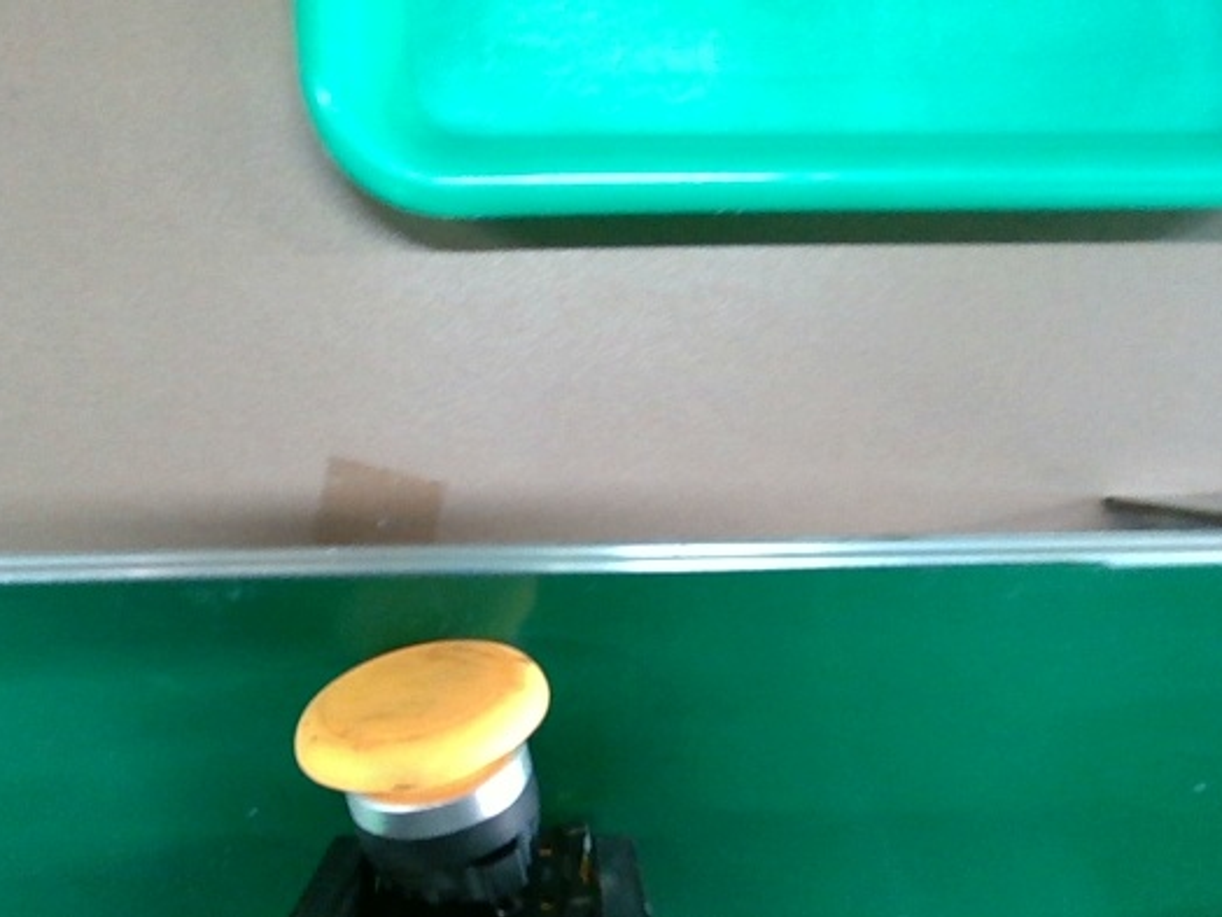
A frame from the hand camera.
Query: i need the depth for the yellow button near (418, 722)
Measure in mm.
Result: 132 millimeters
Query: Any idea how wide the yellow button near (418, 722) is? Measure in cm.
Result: 3.8 centimeters
